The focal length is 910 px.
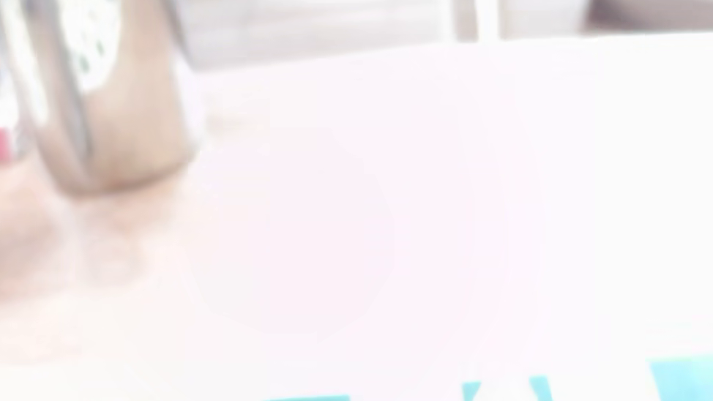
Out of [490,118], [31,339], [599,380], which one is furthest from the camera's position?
[490,118]

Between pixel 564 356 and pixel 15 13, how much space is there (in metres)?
0.295

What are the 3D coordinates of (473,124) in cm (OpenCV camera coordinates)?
(6.5, -4.2, 49.4)

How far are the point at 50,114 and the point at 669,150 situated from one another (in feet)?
1.059

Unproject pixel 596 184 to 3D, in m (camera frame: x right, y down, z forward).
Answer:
(0.120, -0.009, 0.439)

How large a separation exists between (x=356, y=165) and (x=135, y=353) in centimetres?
16.1

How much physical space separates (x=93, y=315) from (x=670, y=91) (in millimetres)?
349

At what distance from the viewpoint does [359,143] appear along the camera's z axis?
0.489 meters

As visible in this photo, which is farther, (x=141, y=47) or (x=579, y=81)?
(x=579, y=81)

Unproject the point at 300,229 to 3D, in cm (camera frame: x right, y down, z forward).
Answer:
(-2.6, 1.4, 42.9)

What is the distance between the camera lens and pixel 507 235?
1.350 feet

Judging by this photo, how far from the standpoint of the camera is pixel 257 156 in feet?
1.607

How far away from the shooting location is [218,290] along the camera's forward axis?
1.307 ft

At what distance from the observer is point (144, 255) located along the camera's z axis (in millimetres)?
425

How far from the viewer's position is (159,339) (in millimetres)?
374

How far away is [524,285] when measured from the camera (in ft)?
1.254

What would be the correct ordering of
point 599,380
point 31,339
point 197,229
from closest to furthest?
point 599,380 < point 31,339 < point 197,229

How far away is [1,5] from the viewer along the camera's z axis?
402 millimetres

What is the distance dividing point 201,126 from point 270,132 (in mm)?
39

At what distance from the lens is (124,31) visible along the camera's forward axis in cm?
43.1

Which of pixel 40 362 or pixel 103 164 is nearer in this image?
pixel 40 362

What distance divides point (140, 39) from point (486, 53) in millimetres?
225
